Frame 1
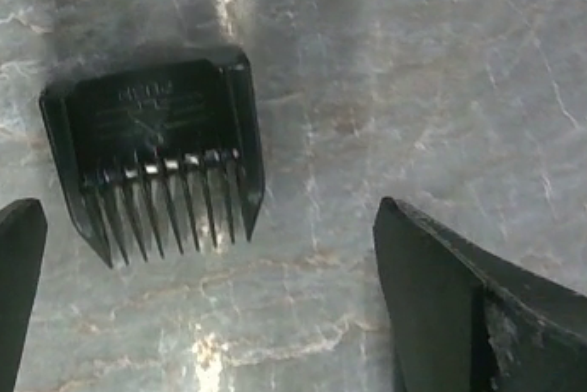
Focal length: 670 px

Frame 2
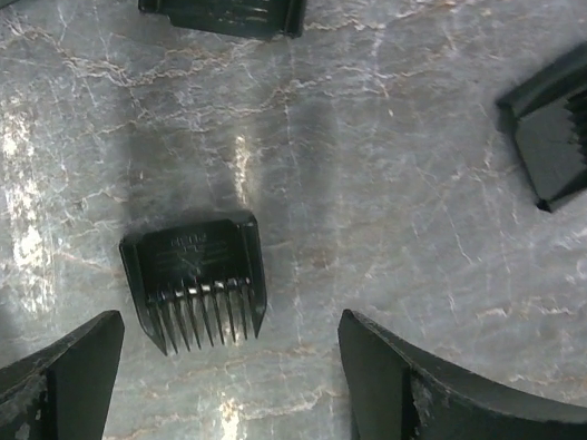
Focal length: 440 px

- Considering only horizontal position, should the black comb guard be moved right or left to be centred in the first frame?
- Right
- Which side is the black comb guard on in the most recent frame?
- Left
